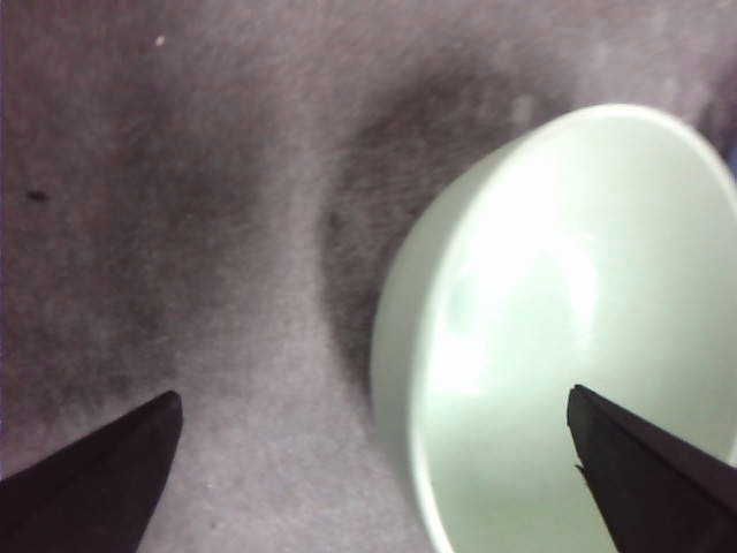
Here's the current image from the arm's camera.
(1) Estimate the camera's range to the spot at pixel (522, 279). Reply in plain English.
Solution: Along the camera's viewing axis, the spot at pixel (522, 279) is 18.1 cm out.
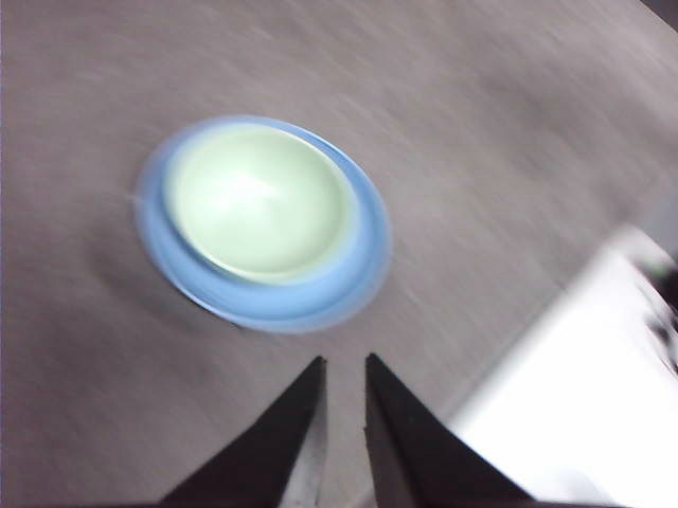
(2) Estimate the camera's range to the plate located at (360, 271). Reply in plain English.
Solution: Along the camera's viewing axis, the plate located at (360, 271) is 41.4 cm out.
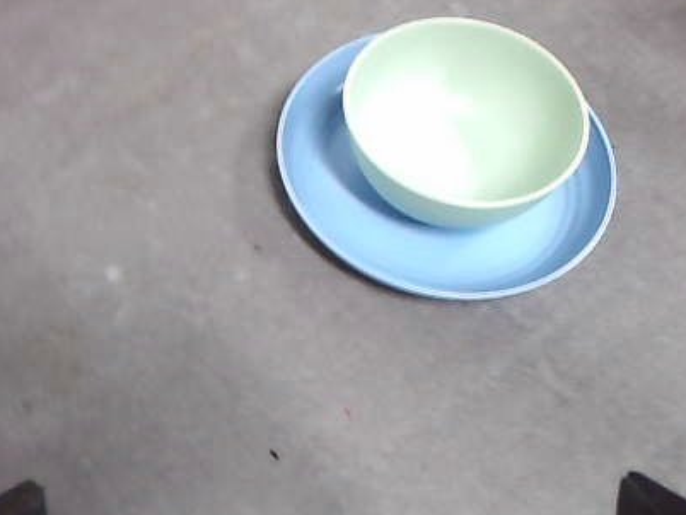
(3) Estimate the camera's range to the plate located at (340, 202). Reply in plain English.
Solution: Along the camera's viewing axis, the plate located at (340, 202) is 45.8 cm out.
